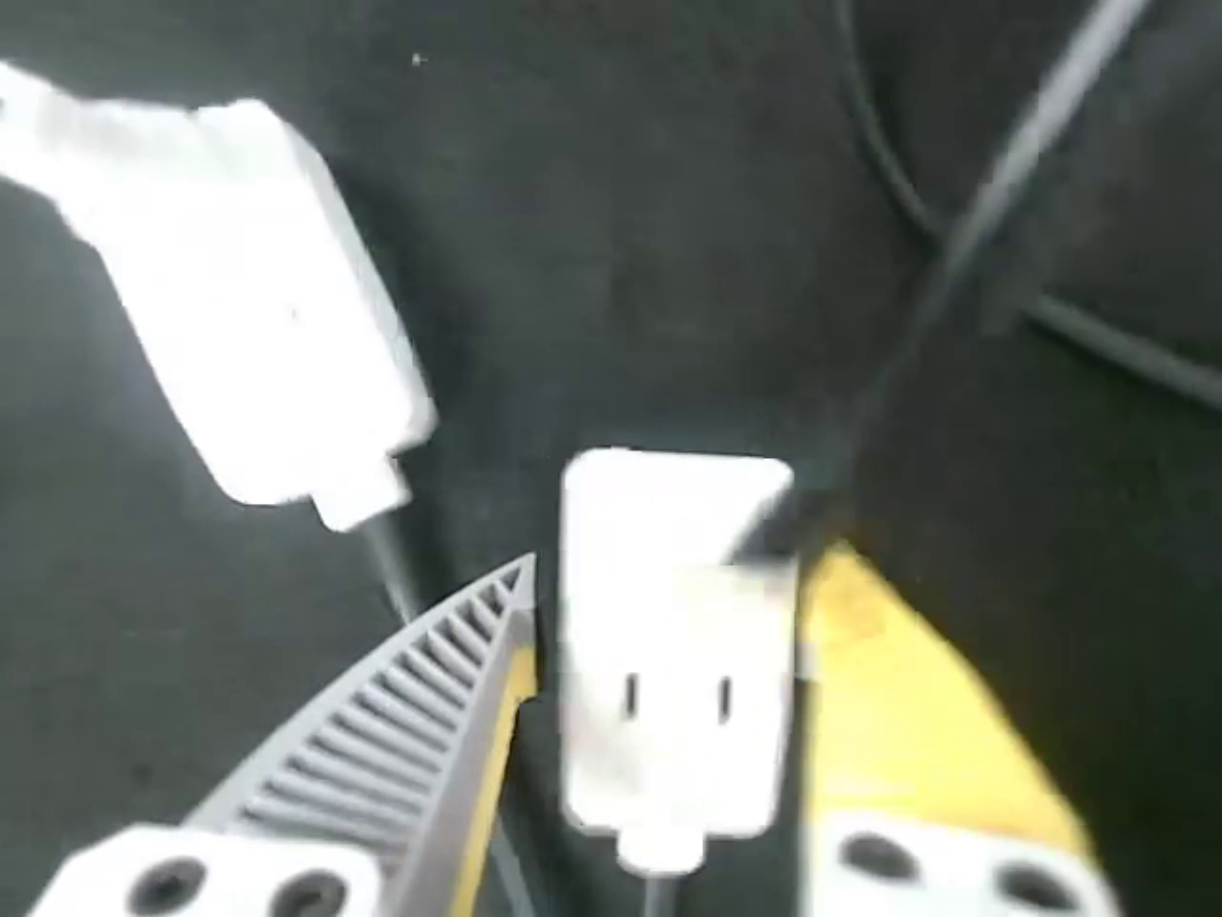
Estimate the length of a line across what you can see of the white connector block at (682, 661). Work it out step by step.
Actual span ≈ 2.9 cm
Edges: (562, 661), (791, 661)
Apparent span = 791 - 562 = 229 px
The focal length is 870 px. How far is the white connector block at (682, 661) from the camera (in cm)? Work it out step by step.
Depth = focal length × actual span / apparent span = 870 × 2.9 / 229 = 11.0 cm
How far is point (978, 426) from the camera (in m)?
0.128
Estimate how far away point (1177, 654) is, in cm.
12.7
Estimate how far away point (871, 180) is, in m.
0.129
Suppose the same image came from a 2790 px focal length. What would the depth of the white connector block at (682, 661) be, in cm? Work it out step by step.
Depth = focal length × actual span / apparent span = 2790 × 2.9 / 229 = 35.3 cm
